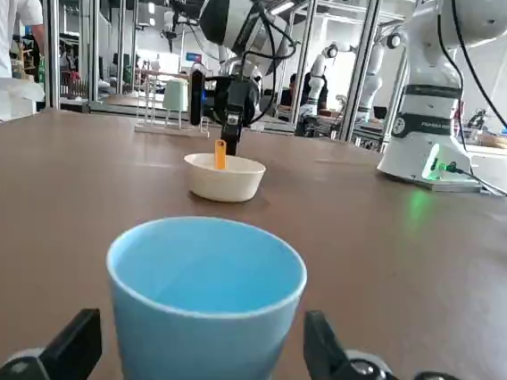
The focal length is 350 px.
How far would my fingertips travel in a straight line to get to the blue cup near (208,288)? The separation between the fingertips and the blue cup near (208,288) measures 0.020 metres.
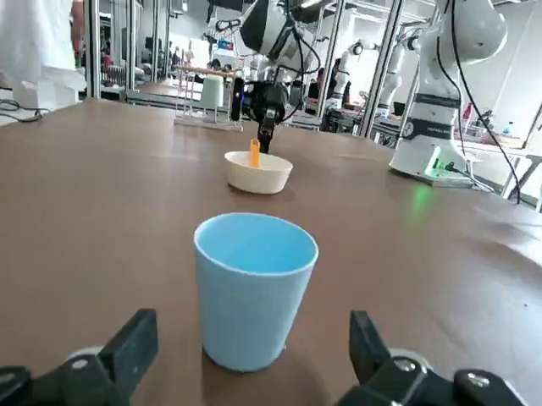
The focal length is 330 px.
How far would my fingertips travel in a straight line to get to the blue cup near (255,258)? The separation between the fingertips and the blue cup near (255,258) measures 0.088 metres.
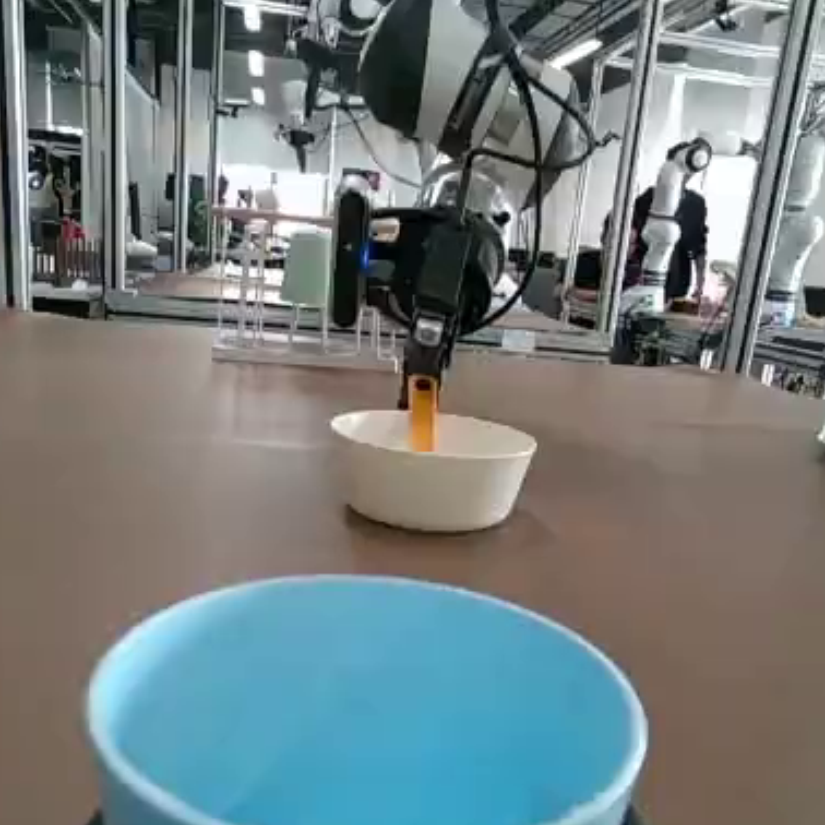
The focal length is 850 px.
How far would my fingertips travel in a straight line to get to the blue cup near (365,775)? The separation between the fingertips and the blue cup near (365,775) measures 0.004 metres.
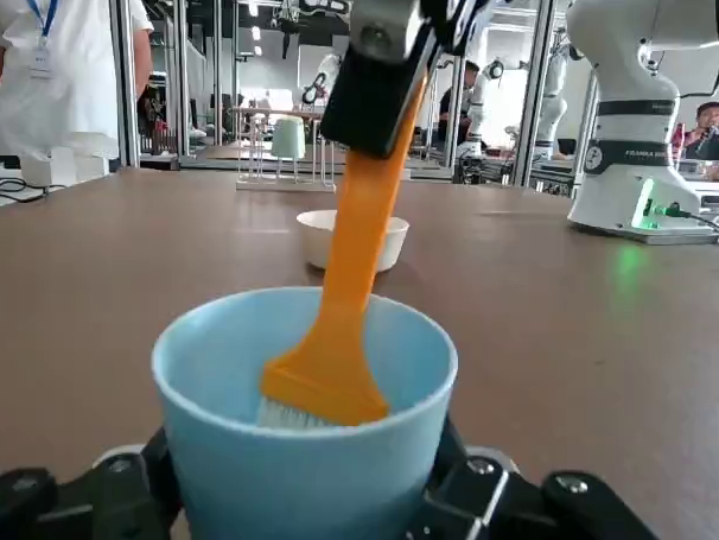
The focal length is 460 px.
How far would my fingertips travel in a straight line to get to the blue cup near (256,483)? The separation between the fingertips and the blue cup near (256,483) measures 0.065 metres.
